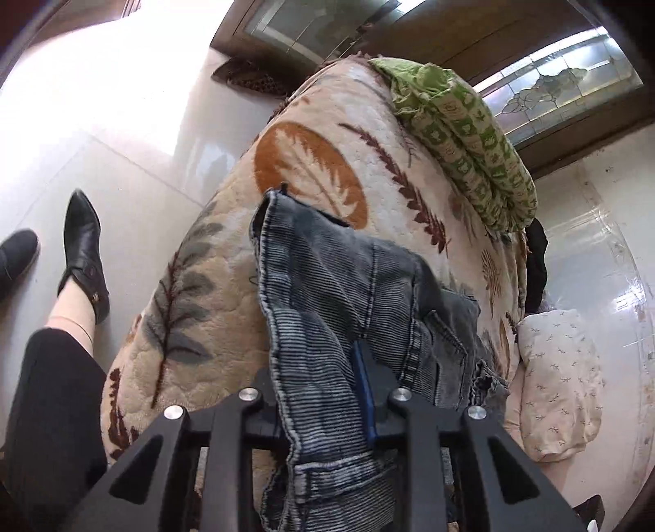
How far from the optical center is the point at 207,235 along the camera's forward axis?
15.6 centimetres

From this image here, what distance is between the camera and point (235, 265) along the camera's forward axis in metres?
0.154

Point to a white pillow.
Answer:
(561, 377)

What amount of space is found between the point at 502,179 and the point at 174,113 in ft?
2.956

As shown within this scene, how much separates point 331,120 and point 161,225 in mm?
448

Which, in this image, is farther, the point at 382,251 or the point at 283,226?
the point at 382,251

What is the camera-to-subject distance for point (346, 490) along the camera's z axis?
0.065 meters

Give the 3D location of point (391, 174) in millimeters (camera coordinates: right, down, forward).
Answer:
(84, -132, 283)

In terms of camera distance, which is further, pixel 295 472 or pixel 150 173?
pixel 150 173

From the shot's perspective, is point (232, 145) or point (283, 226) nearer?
point (283, 226)

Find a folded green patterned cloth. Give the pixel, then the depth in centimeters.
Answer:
[471, 143], 33.8 centimeters

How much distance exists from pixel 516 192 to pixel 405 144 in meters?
0.307

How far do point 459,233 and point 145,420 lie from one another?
1.527 feet

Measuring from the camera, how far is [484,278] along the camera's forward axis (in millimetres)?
405

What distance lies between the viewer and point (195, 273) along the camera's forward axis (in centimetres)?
14.2

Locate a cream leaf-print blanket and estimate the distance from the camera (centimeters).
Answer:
(229,229), 16.1 centimeters

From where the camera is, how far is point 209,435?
0.203ft

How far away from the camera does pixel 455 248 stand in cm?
34.9

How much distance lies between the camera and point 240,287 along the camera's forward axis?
150 millimetres

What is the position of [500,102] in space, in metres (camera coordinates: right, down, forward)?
(0.771, -0.775, 0.672)
